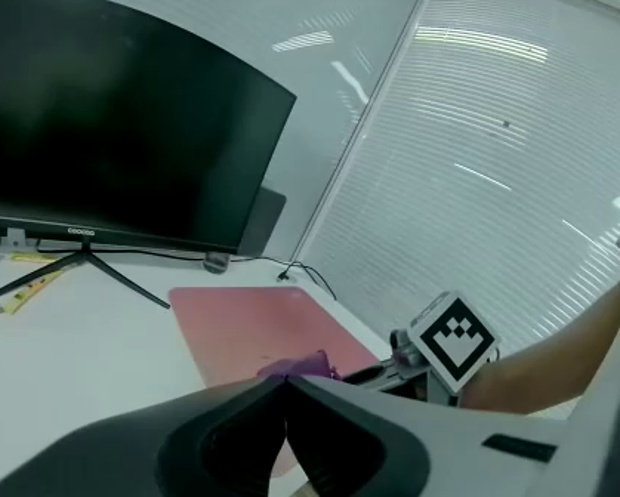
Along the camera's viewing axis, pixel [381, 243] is 79.6 centimetres out.
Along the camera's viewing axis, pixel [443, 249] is 66.9 centimetres out.
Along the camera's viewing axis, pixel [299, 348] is 45.2 centimetres out.
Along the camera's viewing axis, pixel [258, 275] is 68.3 centimetres out.
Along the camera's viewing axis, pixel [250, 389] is 8.2 centimetres out.
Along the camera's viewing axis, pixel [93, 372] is 18.3 centimetres out.
